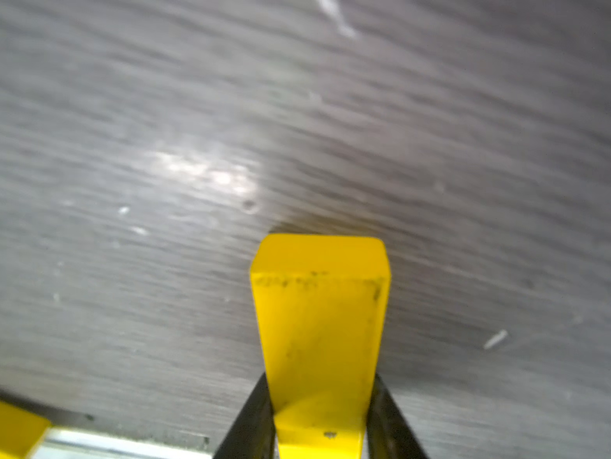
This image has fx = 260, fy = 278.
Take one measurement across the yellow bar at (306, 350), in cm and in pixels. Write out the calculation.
Real size ≈ 2.9 cm
Edges: (262, 350), (378, 350)
Size in the image = 378 − 262 = 116 px
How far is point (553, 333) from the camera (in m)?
0.076
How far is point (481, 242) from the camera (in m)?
0.063
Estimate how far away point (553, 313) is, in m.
0.072
